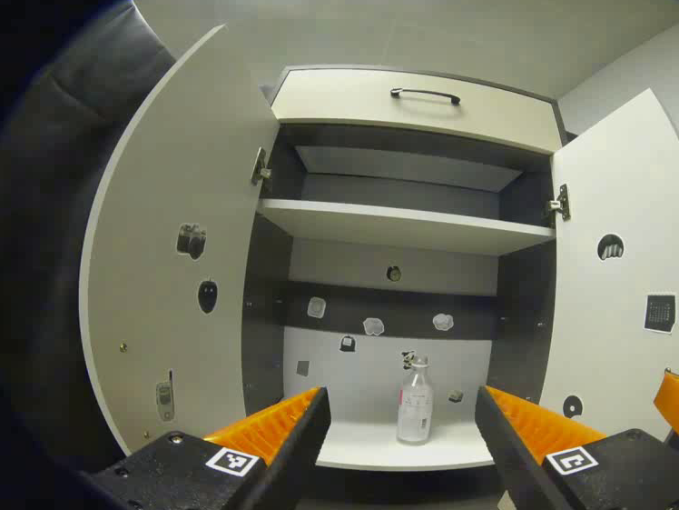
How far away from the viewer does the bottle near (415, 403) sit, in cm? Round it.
42 centimetres.
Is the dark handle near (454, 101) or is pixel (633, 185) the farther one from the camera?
The dark handle near (454, 101).
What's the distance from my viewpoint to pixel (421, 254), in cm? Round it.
65 centimetres.
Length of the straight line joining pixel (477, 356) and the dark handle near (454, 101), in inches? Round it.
24 inches.
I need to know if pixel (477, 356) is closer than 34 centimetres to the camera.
No.
